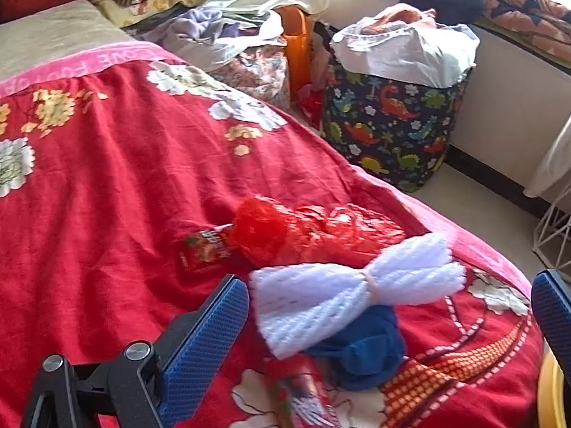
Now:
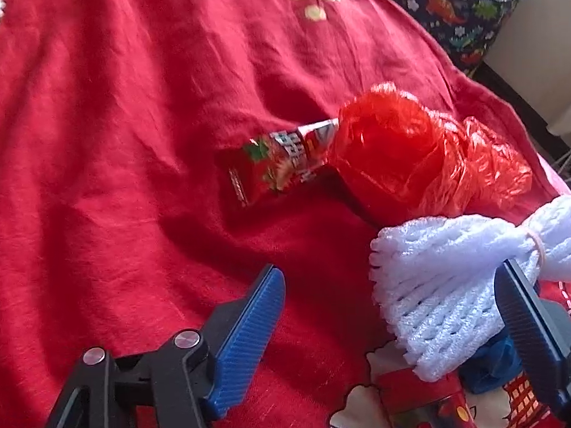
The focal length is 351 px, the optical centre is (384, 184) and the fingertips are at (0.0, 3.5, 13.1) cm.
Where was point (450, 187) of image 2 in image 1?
[297, 249]
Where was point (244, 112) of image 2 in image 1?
[188, 222]
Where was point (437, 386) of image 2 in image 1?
[286, 364]
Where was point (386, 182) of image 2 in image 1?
[256, 250]
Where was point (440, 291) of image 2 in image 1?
[290, 310]
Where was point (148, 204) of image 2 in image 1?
[139, 273]
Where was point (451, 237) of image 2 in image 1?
[291, 275]
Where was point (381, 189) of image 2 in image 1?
[253, 254]
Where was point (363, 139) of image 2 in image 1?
[243, 228]
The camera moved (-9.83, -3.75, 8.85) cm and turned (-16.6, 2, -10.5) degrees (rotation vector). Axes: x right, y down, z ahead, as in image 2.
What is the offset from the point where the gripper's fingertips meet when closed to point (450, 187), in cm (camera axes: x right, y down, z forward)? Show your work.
In image 1: (297, 249)
Lens distortion: small
With the camera's turn undone = (297, 249) rotated by (16.6, -2, 10.5) degrees = (283, 129)
Disparity in x = 283 - 450 = -167 px
Pixels from centre = 283 - 384 = -101 px
Depth = (focal length * move right - pixels from centre * move ahead) / disparity = (351 * (-9.83) - (-101) * 8.85) / (-167) = (-3450.33 - (-893.85)) / (-167) = -2556.48 / (-167) = 15.3 cm
Right of the camera = (x - centre x) * depth / focal length = (450 - 384) * 15.3 / 351 = 2.9 cm
Down from the camera = (y - centre y) * depth / focal length = (187 - 184) * 15.3 / 351 = 0.1 cm
From the fingertips = (right, down, depth) - fingertips = (2.9, 0.1, 15.3) - (0.0, 3.5, 13.1) = (2.9, -3.4, 2.2) cm
Between the fingers? no
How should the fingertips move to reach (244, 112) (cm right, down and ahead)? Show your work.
In image 1: (188, 222)
Lens distortion: too large to triangulate
Depth: about 15.3 cm
Right of the camera: about -6.6 cm
Down from the camera: about -3.4 cm
From the fingertips = (right, down, depth) - fingertips = (-6.6, -3.4, 15.3) - (0.0, 3.5, 13.1) = (-6.6, -6.9, 2.2) cm
Between the fingers? no
